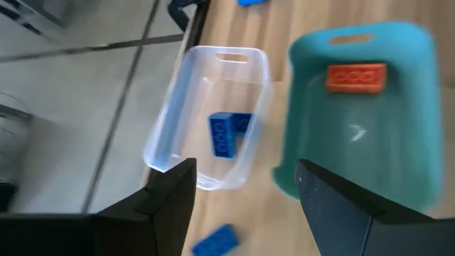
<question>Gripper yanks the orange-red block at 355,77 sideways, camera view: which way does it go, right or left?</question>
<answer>left</answer>
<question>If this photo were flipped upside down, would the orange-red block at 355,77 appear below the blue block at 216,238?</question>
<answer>yes</answer>
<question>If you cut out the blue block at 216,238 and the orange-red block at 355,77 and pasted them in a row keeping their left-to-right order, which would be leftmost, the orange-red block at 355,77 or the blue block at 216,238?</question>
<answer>the blue block</answer>
